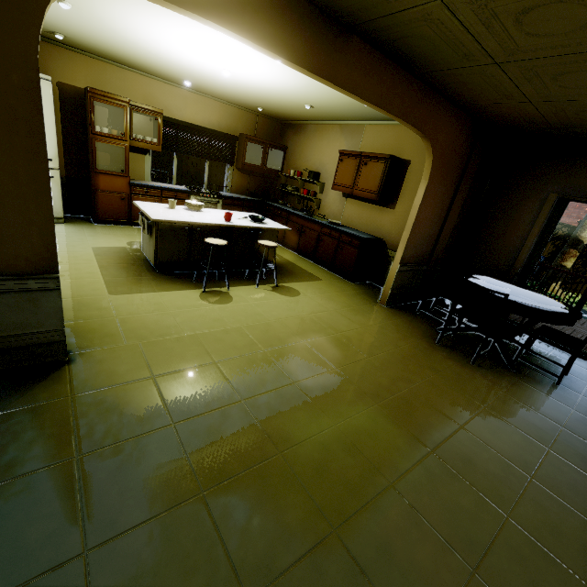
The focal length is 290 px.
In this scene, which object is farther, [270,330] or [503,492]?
[270,330]

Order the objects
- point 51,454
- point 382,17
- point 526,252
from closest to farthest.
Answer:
point 51,454 < point 382,17 < point 526,252

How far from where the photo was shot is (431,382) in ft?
9.64

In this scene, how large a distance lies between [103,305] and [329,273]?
3.82 meters

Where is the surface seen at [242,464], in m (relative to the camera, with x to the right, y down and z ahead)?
(-0.30, 1.01, 1.73)

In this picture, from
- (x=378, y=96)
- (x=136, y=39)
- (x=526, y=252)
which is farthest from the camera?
(x=526, y=252)

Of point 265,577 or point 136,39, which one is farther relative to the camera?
point 136,39

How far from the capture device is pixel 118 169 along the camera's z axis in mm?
5527

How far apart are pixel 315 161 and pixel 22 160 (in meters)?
5.95

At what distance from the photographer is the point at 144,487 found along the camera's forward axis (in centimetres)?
151

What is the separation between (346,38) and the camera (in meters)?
2.45

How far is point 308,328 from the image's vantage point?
3.45 metres

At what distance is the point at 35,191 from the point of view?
1711 millimetres

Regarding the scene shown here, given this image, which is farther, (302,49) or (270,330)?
(270,330)

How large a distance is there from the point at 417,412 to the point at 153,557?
6.73ft

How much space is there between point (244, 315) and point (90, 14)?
3874 millimetres

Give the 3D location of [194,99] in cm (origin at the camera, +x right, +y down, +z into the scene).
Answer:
(-211, -415, 629)

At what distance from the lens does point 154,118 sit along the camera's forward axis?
588 centimetres

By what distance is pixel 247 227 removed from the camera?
4281 millimetres

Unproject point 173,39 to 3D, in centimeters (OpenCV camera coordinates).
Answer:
(-146, -310, 358)

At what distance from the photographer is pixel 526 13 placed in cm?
181

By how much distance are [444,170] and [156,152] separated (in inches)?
361

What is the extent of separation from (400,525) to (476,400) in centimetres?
170
